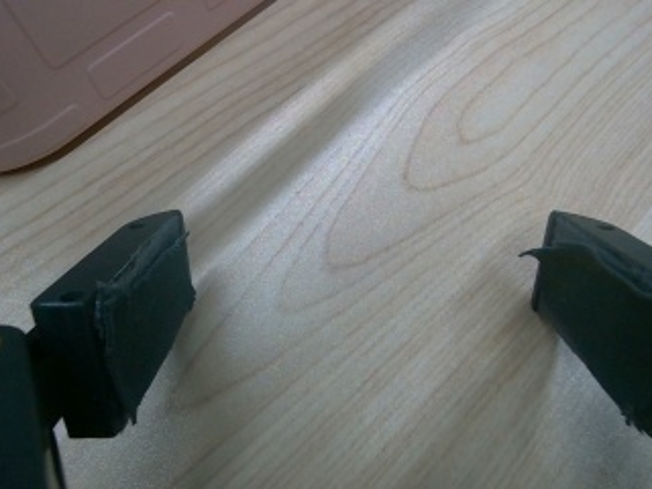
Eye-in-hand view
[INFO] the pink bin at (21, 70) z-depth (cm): 9.6
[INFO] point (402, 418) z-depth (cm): 9.3
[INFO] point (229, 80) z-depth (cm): 13.1
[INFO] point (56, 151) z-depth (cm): 12.1
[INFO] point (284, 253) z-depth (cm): 10.8
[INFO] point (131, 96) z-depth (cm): 12.8
